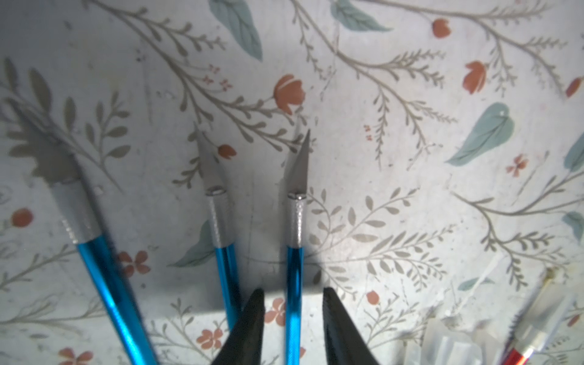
From the lens, the blue handle at 96,254 is about 74 mm away.
I need to move sideways to line up with the blue handle at 96,254, and the move is 71 mm to the left.
To line up on the blue handle at 96,254, the camera view shows the gripper should go up.
